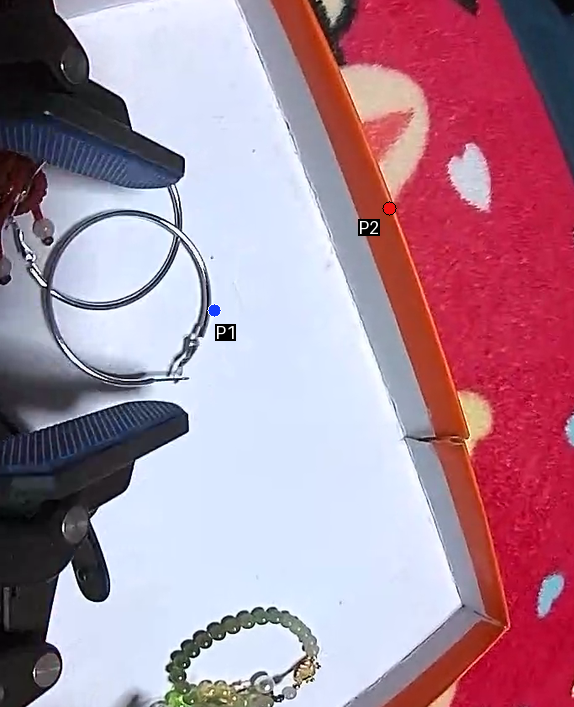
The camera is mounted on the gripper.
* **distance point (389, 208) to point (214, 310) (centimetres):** 6.3
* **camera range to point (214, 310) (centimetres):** 15.8
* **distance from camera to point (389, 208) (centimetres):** 15.2
